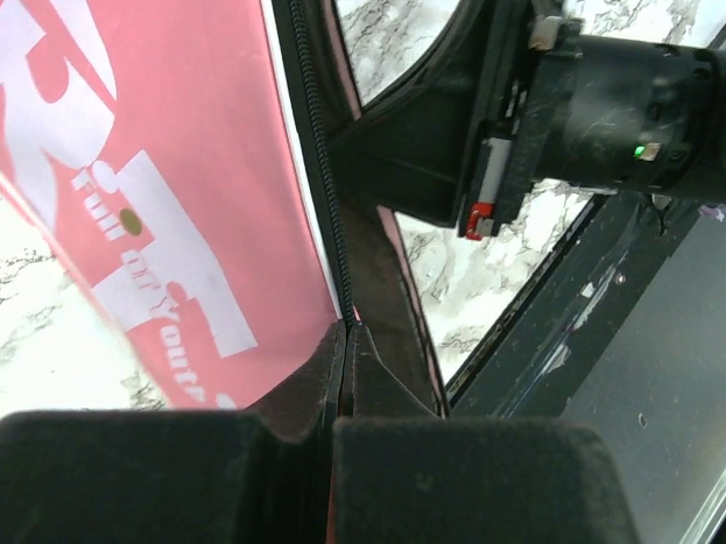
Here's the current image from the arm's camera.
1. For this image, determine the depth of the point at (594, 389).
Around 0.48 metres.
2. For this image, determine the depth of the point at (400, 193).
Around 0.21 metres.
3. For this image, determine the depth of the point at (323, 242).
Around 0.14 metres.
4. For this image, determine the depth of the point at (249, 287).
Around 0.17 metres.
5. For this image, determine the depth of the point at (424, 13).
Around 0.33 metres.
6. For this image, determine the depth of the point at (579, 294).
Around 0.45 metres.
